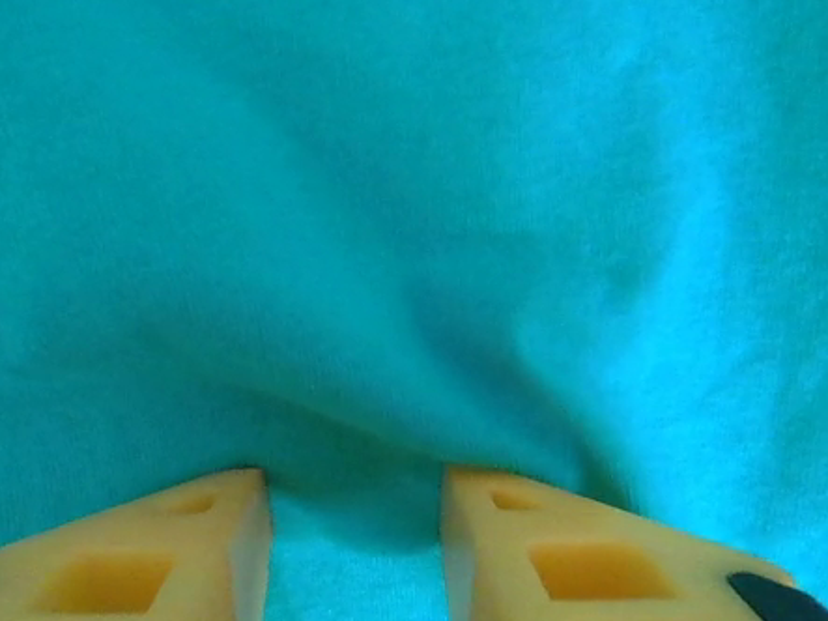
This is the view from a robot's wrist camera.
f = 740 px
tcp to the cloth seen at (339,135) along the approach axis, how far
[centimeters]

1.0 centimeters.

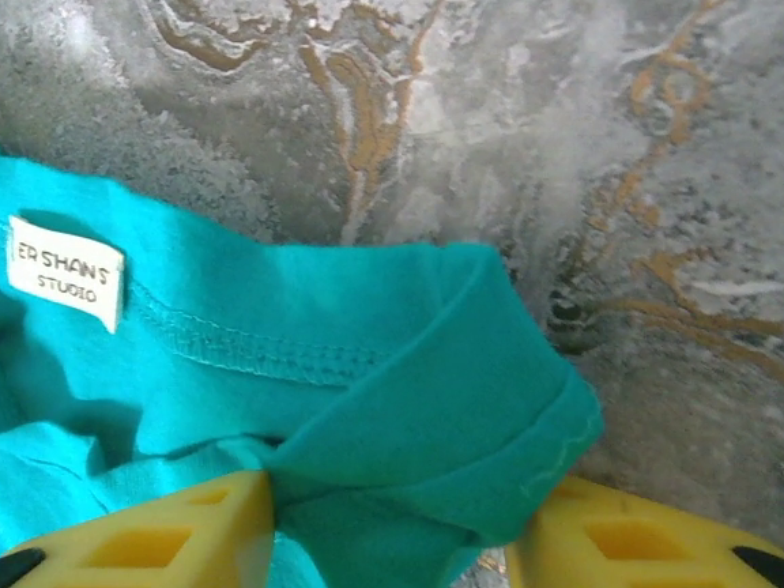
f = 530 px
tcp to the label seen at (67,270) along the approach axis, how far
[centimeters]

3.1 centimeters.

